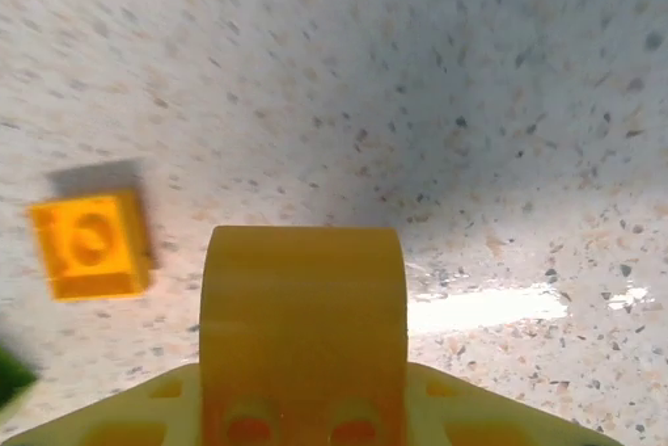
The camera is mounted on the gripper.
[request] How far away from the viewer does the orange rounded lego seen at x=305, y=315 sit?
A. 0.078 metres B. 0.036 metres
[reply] A
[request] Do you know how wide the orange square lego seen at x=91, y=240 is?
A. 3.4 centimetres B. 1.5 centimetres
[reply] A
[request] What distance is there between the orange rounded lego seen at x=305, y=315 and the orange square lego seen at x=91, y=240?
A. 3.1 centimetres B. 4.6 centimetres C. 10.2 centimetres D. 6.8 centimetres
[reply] C
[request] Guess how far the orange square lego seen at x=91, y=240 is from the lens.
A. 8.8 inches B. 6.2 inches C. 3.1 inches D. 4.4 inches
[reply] B
